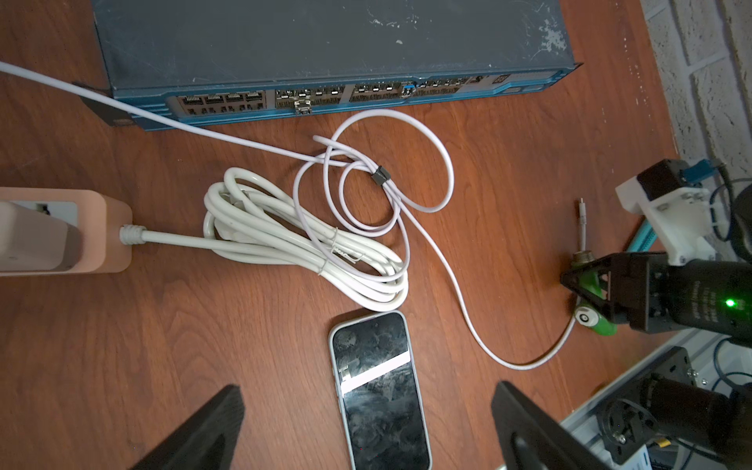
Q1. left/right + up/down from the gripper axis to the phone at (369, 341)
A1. left: 1 millimetre / down: 95 millimetres

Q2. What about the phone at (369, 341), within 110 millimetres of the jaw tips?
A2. no

